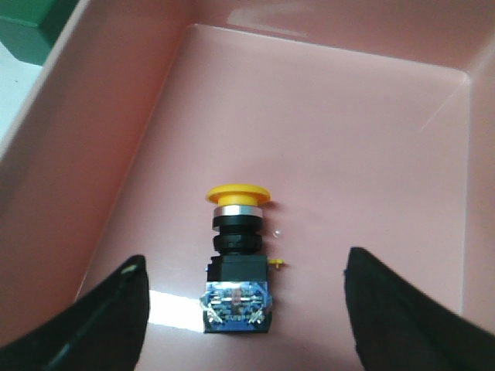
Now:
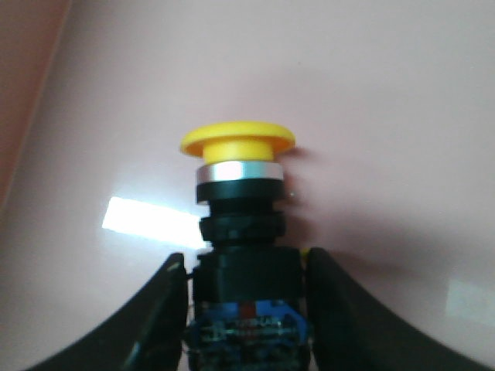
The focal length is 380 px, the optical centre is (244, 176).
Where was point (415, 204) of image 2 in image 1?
[348, 235]
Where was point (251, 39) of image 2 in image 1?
[246, 137]
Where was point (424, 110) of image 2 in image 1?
[351, 178]
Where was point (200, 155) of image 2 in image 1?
[216, 202]
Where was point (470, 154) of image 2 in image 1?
[380, 205]
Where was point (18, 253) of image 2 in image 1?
[100, 266]
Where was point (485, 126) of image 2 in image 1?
[388, 188]
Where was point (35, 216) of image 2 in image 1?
[111, 243]
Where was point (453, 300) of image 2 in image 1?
hidden
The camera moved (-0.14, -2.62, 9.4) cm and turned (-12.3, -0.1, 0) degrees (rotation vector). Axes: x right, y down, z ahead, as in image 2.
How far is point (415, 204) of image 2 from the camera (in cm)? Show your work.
In image 1: (348, 235)
Lens distortion: small
Without the rotation = (348, 235) rotated by (12.3, 0.1, 0) degrees = (348, 153)
Shift in x = 348 - 415 = -67 px
Pixels from centre = 348 - 244 = 104 px
Depth = (focal length * move right - pixels from centre * move ahead) / shift = (380 * (-0.14) - 104 * 9.4) / (-67) = (-53.2 - 977.6) / (-67) = -1030.8 / (-67) = 15.4 cm
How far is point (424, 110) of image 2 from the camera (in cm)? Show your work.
In image 1: (351, 178)
Lens distortion: small
Without the rotation = (351, 178) rotated by (12.3, 0.1, 0) degrees = (354, 95)
Shift in x = 354 - 424 = -70 px
Pixels from centre = 354 - 244 = 110 px
Depth = (focal length * move right - pixels from centre * move ahead) / shift = (380 * (-0.14) - 110 * 9.4) / (-70) = (-53.2 - 1034) / (-70) = -1087.2 / (-70) = 15.5 cm
